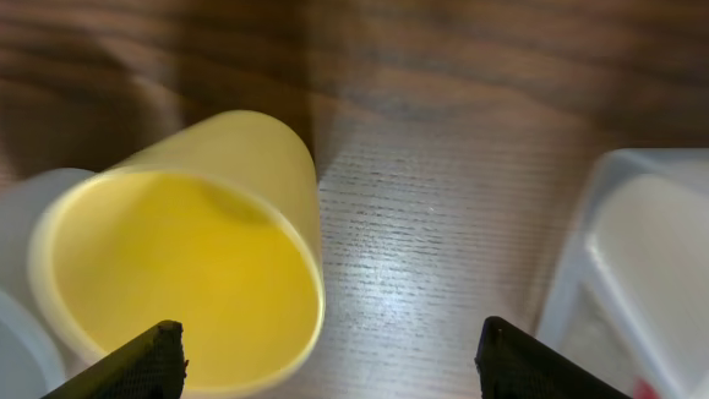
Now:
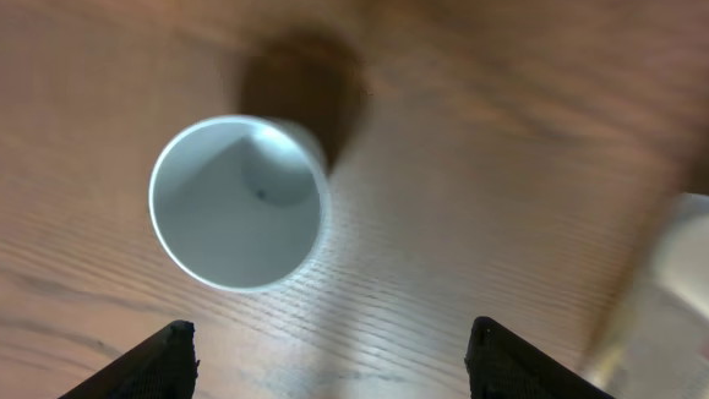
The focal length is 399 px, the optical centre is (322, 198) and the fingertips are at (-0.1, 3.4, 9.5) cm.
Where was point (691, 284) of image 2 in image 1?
[620, 273]
